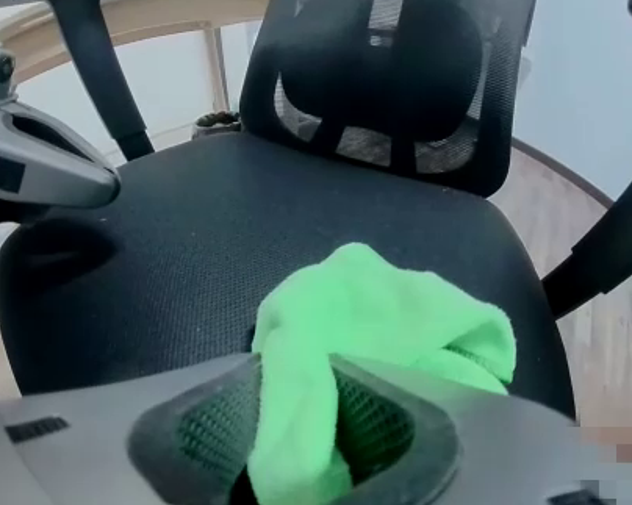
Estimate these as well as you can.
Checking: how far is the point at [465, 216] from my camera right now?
around 9.0 in
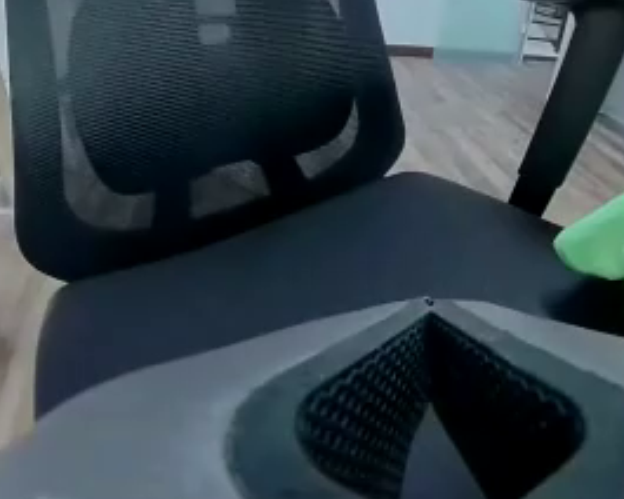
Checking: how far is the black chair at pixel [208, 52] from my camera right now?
around 13.6 in
